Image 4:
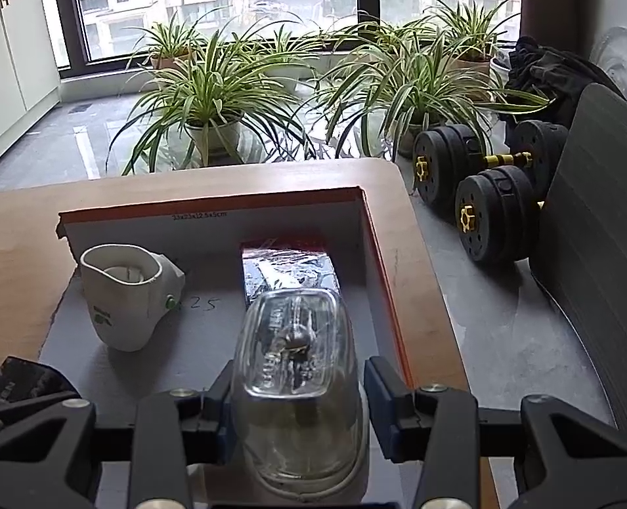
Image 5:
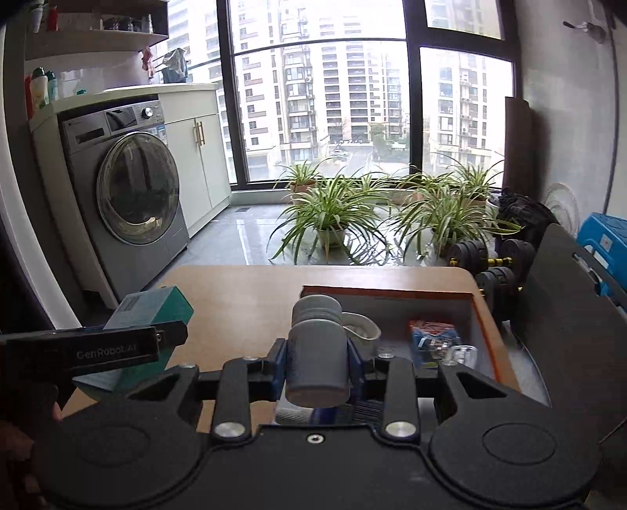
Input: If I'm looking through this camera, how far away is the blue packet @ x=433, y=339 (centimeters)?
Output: Measured from the camera, the blue packet @ x=433, y=339 is 32.7 cm away.
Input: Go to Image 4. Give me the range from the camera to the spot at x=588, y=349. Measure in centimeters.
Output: The spot at x=588, y=349 appears at a camera distance of 70.3 cm.
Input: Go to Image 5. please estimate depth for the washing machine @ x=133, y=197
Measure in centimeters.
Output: The picture puts the washing machine @ x=133, y=197 at a depth of 103.3 cm.
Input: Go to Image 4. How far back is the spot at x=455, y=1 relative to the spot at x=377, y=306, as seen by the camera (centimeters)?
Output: The spot at x=455, y=1 is more remote from the camera than the spot at x=377, y=306 by 137.2 cm.
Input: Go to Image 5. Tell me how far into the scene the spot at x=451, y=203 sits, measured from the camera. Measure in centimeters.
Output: From where the picture was taken, the spot at x=451, y=203 is about 116.3 cm away.
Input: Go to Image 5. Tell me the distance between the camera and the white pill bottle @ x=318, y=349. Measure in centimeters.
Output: Measured from the camera, the white pill bottle @ x=318, y=349 is 12.3 cm away.
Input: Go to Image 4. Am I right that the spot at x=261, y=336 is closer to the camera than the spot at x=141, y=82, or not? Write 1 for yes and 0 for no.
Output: 1
